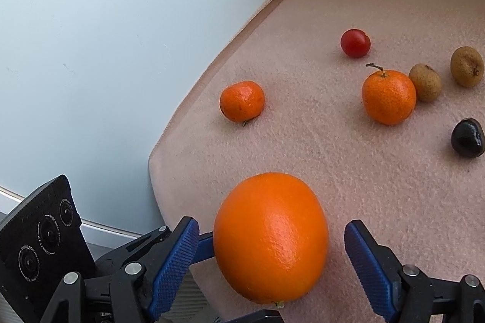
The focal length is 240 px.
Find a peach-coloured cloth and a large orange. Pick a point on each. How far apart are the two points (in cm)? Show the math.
Peach-coloured cloth: pixel (432, 204), depth ≈ 10.9 cm
Large orange: pixel (271, 225), depth ≈ 10.7 cm
Gap across the image ≈ 9.1 cm
Depth gap = 10.9 − 10.7 = 0.2 cm
Distance = √(gap across the image² + depth gap²) = √(9.1² + 0.2²) = 9.1 cm
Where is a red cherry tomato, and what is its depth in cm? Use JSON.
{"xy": [354, 42], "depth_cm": 16.3}
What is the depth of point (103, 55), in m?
0.201
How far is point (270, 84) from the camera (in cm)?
21.8
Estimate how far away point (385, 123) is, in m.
0.137
